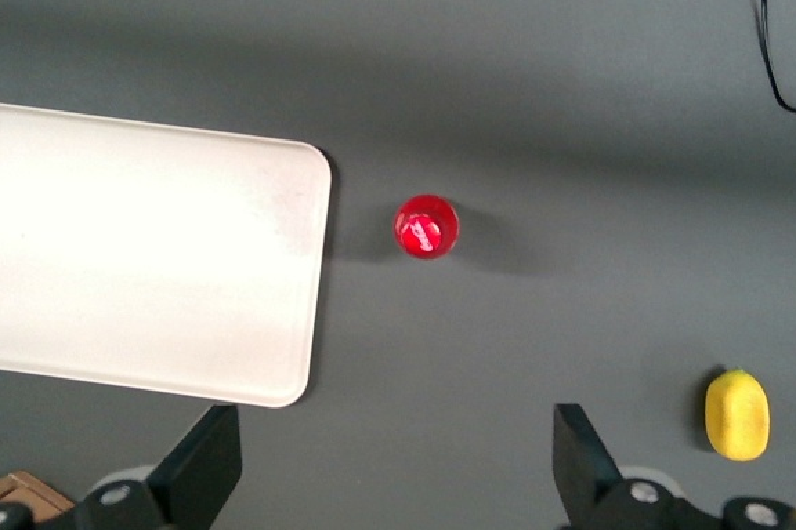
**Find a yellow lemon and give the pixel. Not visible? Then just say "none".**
(x=735, y=416)

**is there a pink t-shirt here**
No.

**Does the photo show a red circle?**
Yes.

